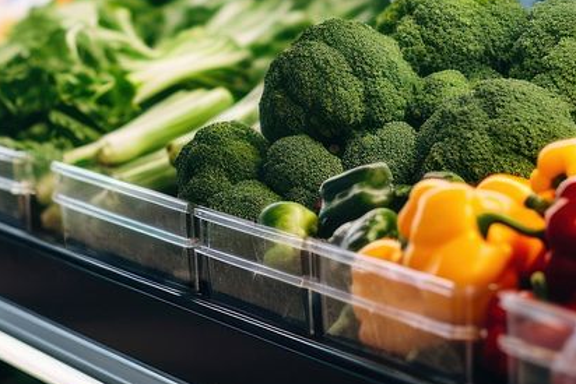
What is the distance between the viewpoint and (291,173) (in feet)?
6.06

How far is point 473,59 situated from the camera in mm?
1951

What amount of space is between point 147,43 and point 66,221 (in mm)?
946

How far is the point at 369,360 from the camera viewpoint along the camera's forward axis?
1.45m

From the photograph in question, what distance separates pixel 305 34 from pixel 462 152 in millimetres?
344

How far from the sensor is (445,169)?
1.71 m

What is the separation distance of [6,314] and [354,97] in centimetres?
58

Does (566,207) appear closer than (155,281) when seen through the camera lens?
Yes

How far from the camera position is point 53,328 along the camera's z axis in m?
1.96

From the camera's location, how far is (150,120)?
2401 millimetres

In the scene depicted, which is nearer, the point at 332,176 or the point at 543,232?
the point at 543,232

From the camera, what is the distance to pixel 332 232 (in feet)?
5.64

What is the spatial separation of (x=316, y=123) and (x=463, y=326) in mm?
610

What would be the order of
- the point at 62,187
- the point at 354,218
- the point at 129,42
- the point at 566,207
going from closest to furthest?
the point at 566,207
the point at 354,218
the point at 62,187
the point at 129,42

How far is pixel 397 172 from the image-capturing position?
177 cm

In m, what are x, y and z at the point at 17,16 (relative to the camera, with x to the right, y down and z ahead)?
(-0.59, -0.39, 3.34)

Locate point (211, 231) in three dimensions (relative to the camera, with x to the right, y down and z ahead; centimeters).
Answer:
(-9, 4, 171)

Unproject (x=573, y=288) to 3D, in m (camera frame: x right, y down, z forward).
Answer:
(0.26, 0.09, 1.39)

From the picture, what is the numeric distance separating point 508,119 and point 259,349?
1.27 feet

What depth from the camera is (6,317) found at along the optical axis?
81.1 inches

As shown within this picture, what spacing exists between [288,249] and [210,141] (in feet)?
1.37

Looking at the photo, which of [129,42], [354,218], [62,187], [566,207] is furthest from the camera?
[129,42]

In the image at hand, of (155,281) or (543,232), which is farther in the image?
(155,281)
